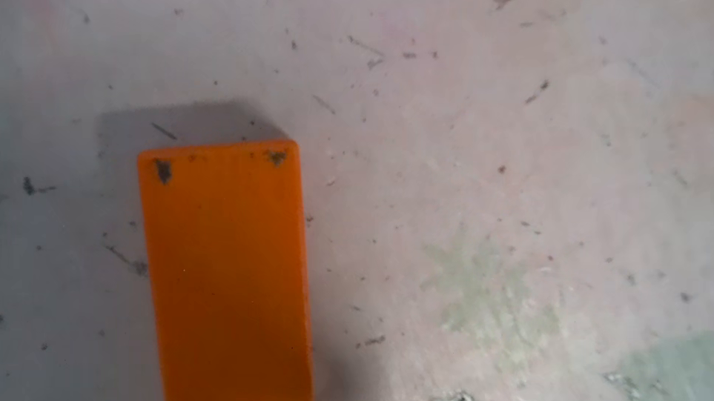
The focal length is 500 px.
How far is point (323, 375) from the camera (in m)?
0.107
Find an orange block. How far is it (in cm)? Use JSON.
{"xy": [225, 231], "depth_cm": 8.6}
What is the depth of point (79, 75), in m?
0.094
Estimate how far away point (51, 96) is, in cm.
9.5
